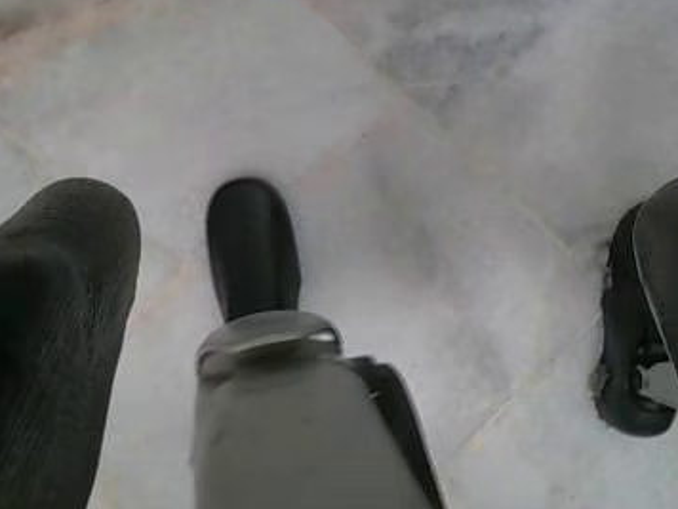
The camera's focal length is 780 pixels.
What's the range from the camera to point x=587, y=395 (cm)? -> Roughly 66.4 cm.
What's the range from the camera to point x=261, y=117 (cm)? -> Its depth is about 61.1 cm.
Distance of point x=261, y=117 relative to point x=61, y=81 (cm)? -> I'd say 16.1 cm.
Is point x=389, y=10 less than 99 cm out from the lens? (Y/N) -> Y
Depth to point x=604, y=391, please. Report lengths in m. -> It's about 0.646 m away.
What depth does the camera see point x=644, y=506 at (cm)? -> Maybe 68.8 cm.
